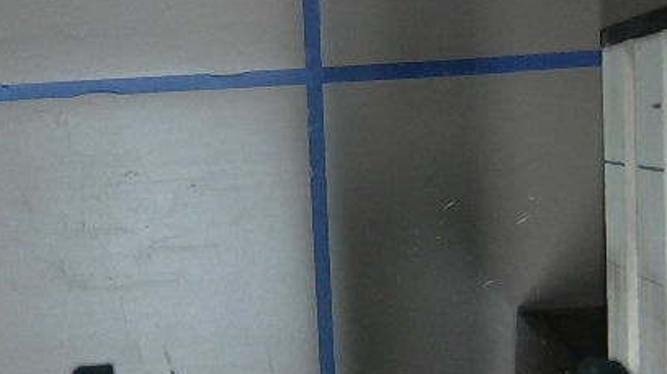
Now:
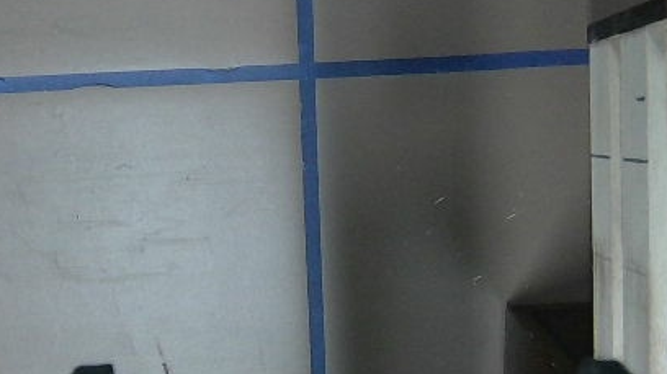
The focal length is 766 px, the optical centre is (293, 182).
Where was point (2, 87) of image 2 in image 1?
[6, 95]
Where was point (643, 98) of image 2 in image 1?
[659, 105]
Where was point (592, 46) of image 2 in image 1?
[605, 50]
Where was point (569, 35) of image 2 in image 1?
[581, 36]
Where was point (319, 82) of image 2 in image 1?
[326, 87]
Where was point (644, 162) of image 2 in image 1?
[660, 170]
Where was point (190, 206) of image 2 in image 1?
[197, 213]
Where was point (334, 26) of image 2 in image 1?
[341, 31]
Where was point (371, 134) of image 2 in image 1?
[380, 139]
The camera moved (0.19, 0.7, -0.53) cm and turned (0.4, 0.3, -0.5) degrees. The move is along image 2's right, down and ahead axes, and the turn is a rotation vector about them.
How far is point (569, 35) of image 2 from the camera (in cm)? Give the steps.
Match in image 1: (581, 36)
Lens distortion: small
Corrected for the turn = (581, 36) rotated by (-0.4, -0.3, 0.5) degrees = (577, 44)
Parallax in y = 44 - 35 = 9 px, too small to triangulate
Depth ~ 46.3 cm
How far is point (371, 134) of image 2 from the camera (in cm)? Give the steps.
Match in image 1: (380, 139)
Lens distortion: small
Corrected for the turn = (380, 139) rotated by (-0.4, -0.3, 0.5) degrees = (376, 145)
Parallax in y = 145 - 134 = 11 px
Pixels from centre = 145 - 182 = -37 px
Depth = (focal length * move down - pixels from centre * move ahead) / parallax = (766 * 0.7 - (-37) * (-0.53)) / 11 = (536.2 - 19.61) / 11 = 516.59 / 11 = 47.0 cm
